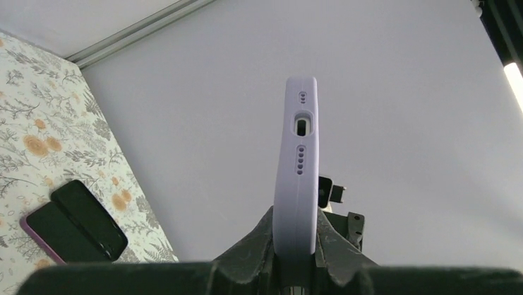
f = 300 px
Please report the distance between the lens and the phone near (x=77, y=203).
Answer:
51.3 cm
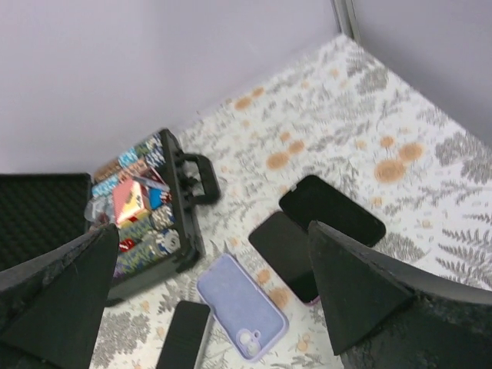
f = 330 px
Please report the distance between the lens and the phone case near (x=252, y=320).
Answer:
44.7 cm
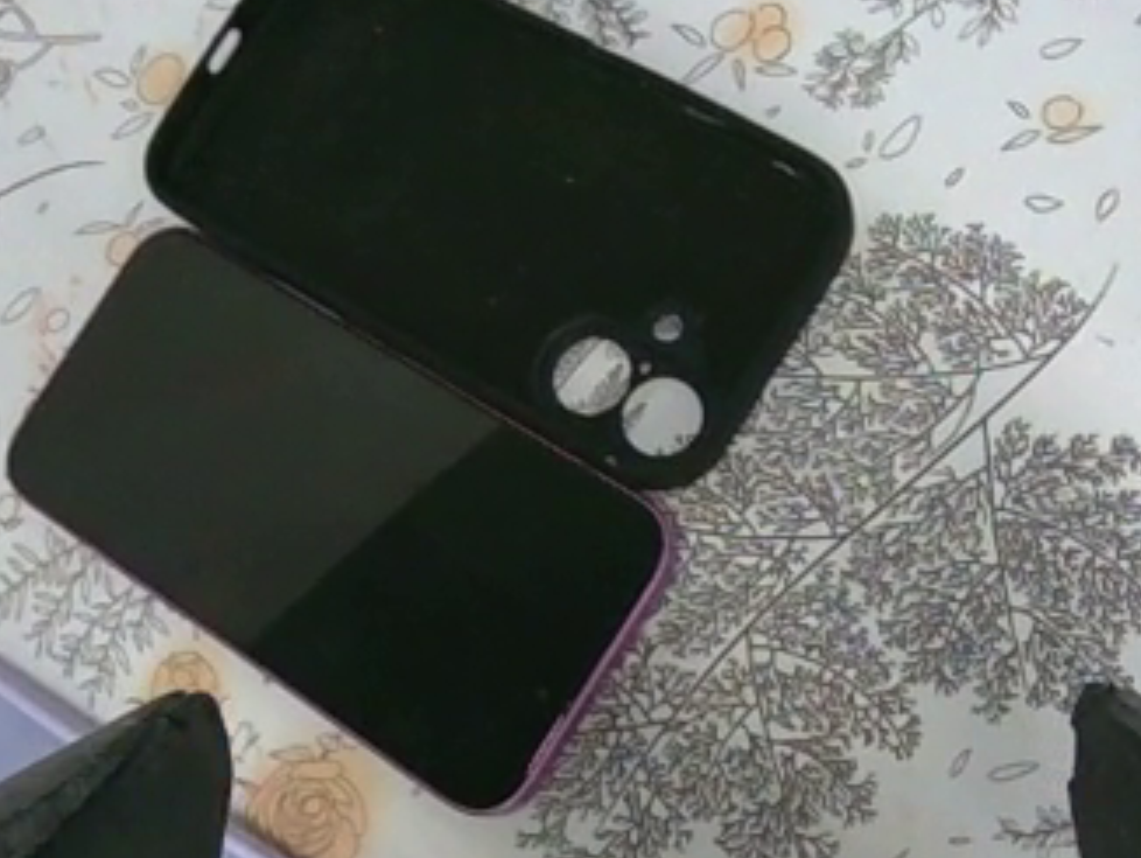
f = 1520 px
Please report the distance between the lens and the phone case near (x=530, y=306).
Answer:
31.4 cm
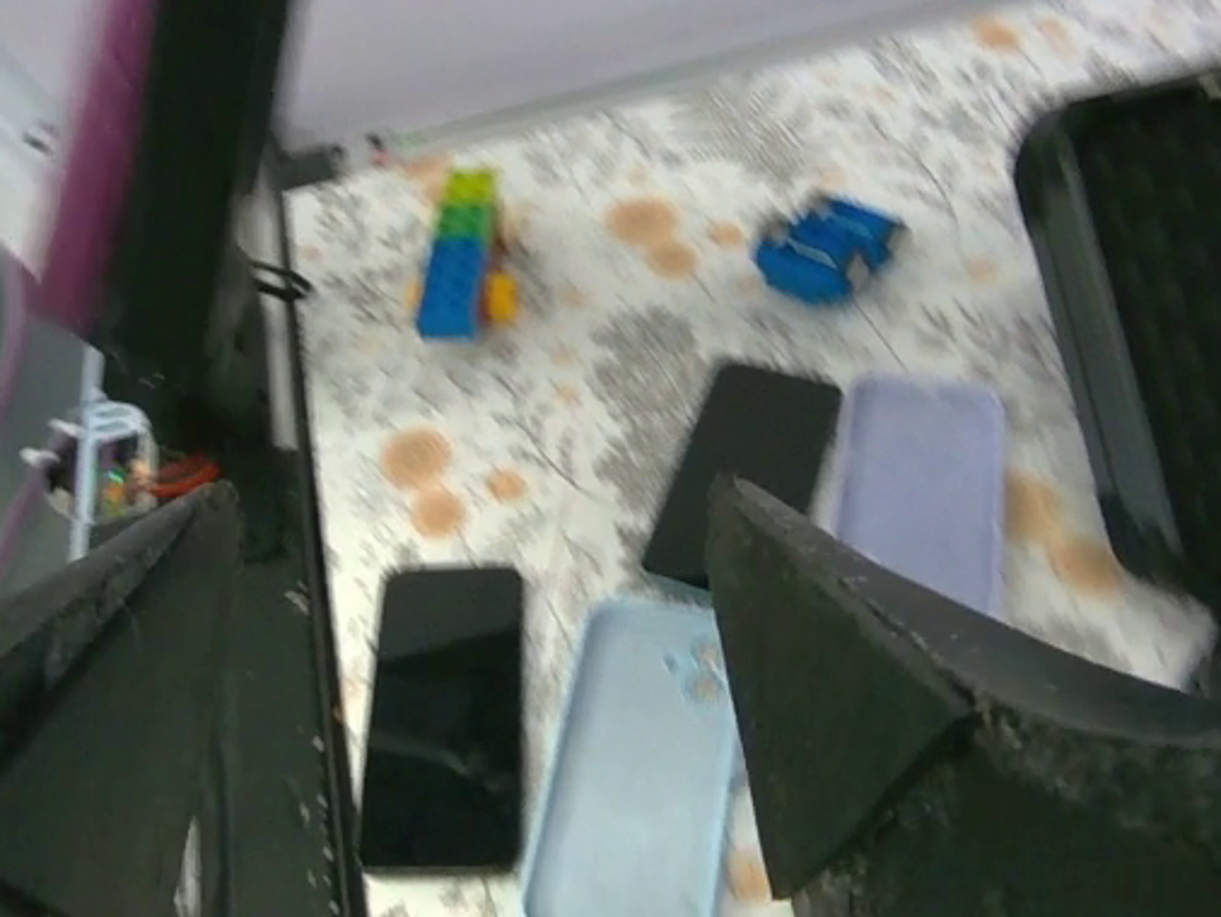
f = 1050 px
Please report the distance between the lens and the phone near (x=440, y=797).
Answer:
45.1 cm
